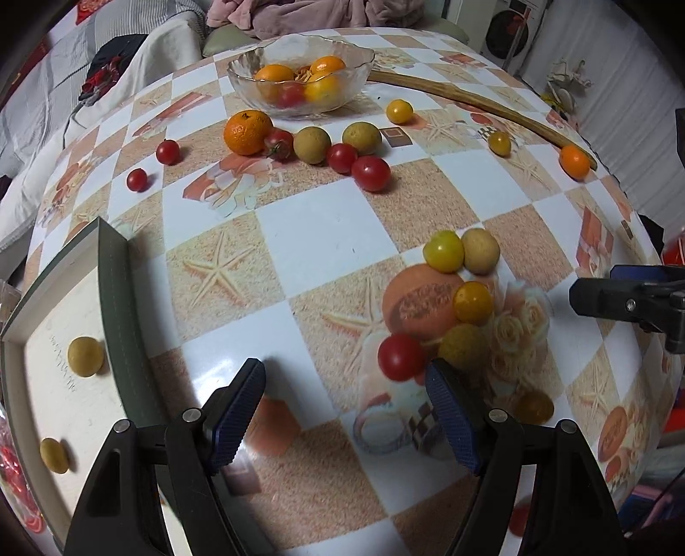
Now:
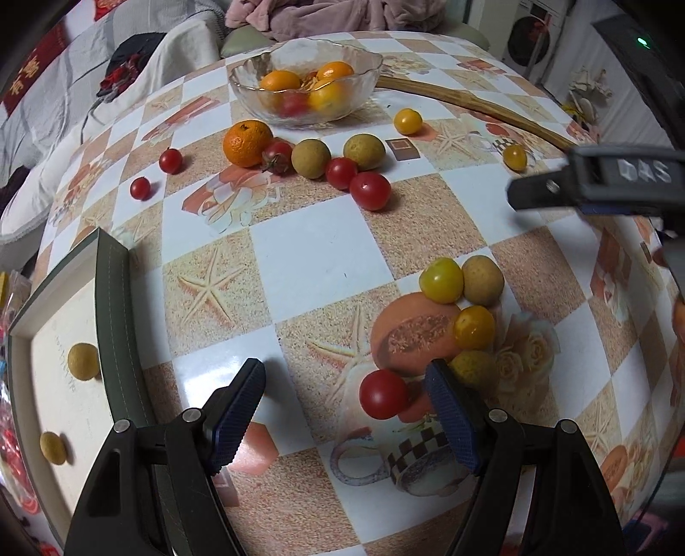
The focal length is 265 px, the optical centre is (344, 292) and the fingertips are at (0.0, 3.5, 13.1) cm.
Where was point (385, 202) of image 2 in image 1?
[385, 184]
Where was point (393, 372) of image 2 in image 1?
[407, 336]
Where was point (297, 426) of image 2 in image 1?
[317, 398]
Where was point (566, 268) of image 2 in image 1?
[553, 242]
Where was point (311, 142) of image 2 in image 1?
[312, 129]
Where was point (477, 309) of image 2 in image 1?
[473, 283]
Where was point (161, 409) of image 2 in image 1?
[171, 397]
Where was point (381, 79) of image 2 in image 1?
[371, 73]
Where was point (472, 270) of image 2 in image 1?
[471, 240]
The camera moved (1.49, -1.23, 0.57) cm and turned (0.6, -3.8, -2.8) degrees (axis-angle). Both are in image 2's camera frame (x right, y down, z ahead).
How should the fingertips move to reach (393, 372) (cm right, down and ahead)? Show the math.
Same point in image 1: (407, 336)
Lens distortion: small
With the camera's turn undone = (407, 336) rotated by (-0.6, 3.8, 2.8) degrees = (424, 343)
Disparity in x = 424 - 393 = 31 px
Pixels from centre = 424 - 344 = 80 px
Depth = (focal length * move right - pixels from centre * move ahead) / disparity = (265 * 1.49 - 80 * 0.57) / 31 = (394.85 - 45.6) / 31 = 349.25 / 31 = 11.3 cm
Right of the camera: about 2.2 cm
Down from the camera: about 3.6 cm
From the fingertips = (right, down, depth) - fingertips = (2.2, 3.6, 11.3) - (0.0, 3.5, 13.1) = (2.2, 0.1, -1.8) cm
If I closed now, would that point be between the fingertips? maybe
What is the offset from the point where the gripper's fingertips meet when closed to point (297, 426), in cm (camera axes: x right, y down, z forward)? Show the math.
Same point in image 1: (317, 398)
Lens distortion: too large to triangulate
Estimated depth: about 11.3 cm
Right of the camera: about -2.3 cm
Down from the camera: about 6.4 cm
From the fingertips = (right, down, depth) - fingertips = (-2.3, 6.4, 11.3) - (0.0, 3.5, 13.1) = (-2.3, 2.9, -1.8) cm
If I closed now, would that point be between the fingertips? no
